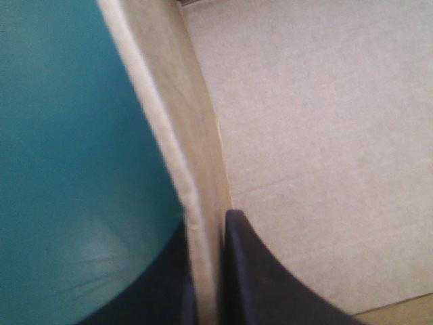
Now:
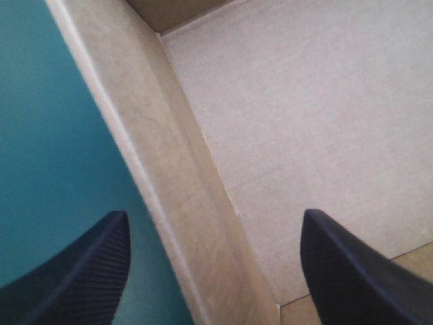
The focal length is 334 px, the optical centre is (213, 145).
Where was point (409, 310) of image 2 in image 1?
on the gripper
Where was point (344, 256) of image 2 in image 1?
on the gripper
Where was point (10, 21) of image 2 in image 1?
out of view
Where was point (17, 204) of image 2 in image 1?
out of view
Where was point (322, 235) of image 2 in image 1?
on the gripper
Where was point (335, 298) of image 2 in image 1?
on the gripper
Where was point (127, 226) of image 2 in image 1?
on the gripper
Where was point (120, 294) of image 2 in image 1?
on the gripper
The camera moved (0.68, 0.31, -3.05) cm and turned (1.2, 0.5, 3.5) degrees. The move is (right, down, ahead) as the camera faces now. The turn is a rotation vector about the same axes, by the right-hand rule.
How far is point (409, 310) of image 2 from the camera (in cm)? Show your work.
In image 1: it moves with the camera, so can't triangulate
Estimated depth ≈ 6.2 cm
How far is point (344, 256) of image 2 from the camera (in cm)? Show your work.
In image 1: it moves with the camera, so can't triangulate
Estimated depth ≈ 8.6 cm
